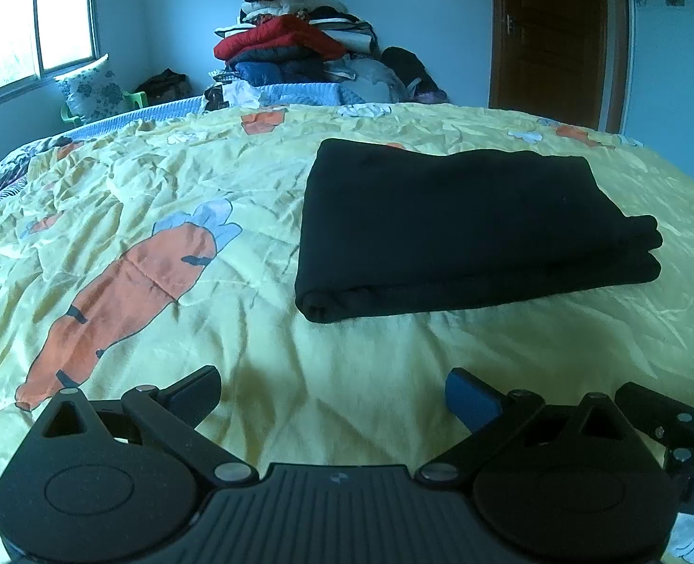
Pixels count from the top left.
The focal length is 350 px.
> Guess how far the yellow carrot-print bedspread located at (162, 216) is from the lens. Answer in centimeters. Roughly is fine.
28
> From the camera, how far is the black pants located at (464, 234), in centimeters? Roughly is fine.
19
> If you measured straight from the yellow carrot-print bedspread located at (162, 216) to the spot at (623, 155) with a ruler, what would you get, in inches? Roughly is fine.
26
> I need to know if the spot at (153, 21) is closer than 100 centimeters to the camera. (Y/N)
N
